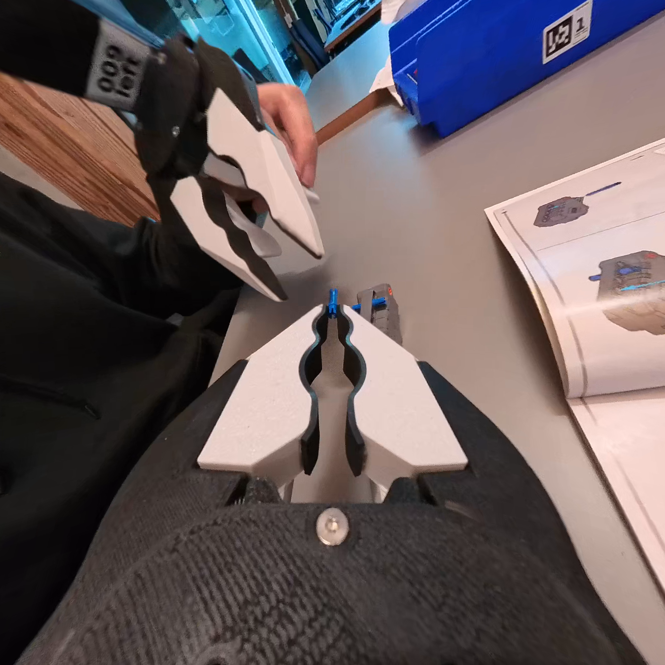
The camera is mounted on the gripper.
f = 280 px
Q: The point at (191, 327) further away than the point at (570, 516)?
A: Yes.
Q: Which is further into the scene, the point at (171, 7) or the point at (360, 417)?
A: That's the point at (171, 7).
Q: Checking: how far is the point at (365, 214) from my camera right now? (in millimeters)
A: It's 341 millimetres away.
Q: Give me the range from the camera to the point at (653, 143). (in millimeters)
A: Roughly 189 millimetres.
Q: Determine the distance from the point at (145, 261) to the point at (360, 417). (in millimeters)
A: 412 millimetres or so.
